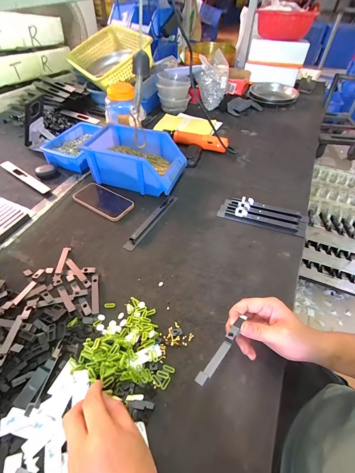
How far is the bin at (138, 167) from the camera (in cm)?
67.8
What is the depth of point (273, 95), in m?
1.105
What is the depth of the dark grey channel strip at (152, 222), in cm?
59.9
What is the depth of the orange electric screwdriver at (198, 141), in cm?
80.6
